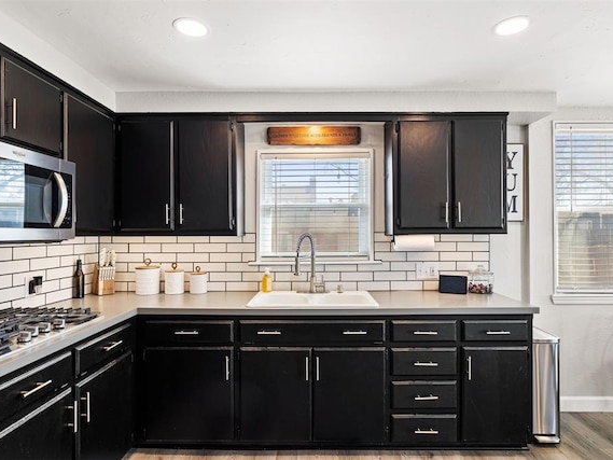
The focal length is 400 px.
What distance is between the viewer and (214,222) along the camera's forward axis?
281 centimetres

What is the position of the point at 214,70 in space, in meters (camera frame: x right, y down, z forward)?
(-0.56, -0.98, 2.49)

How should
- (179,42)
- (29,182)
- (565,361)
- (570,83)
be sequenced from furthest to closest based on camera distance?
(565,361) → (570,83) → (179,42) → (29,182)

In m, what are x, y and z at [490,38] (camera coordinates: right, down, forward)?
(0.95, -0.99, 2.05)

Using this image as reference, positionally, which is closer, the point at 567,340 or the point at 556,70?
the point at 556,70

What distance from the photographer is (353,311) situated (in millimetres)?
2452

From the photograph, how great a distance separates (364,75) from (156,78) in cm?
134

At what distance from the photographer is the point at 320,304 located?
2.76m

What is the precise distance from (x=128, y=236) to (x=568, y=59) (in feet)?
10.1

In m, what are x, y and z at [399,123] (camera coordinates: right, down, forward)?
(0.65, -0.75, 2.82)

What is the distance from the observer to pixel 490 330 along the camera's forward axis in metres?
2.45

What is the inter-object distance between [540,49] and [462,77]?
475mm

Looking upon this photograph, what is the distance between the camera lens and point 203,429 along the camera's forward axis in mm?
2476

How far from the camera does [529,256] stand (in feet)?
10.3

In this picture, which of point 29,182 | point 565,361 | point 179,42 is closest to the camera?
point 29,182

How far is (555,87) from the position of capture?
2.74m

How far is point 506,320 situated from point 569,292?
1116mm

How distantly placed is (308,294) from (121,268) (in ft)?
4.77

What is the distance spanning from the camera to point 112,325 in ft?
7.26

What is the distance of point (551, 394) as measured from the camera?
2551 millimetres

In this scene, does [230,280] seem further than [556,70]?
Yes

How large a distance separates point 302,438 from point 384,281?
49.3 inches

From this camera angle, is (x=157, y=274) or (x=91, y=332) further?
(x=157, y=274)
